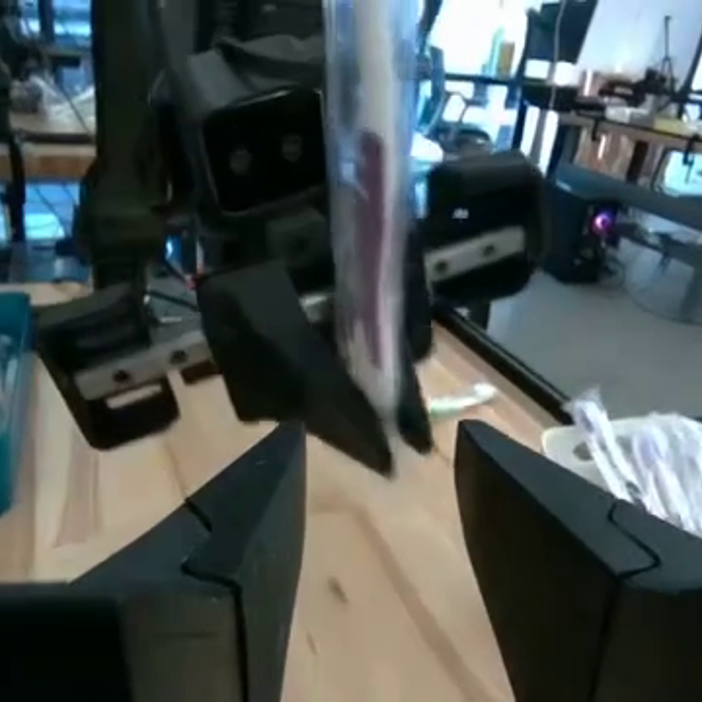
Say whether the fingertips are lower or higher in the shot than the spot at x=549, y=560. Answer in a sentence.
The fingertips are higher in the shot.
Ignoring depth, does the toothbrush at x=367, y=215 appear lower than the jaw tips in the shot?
No.
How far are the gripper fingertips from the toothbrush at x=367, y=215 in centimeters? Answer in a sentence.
The distance separating the toothbrush at x=367, y=215 from the fingertips is 6 centimetres.
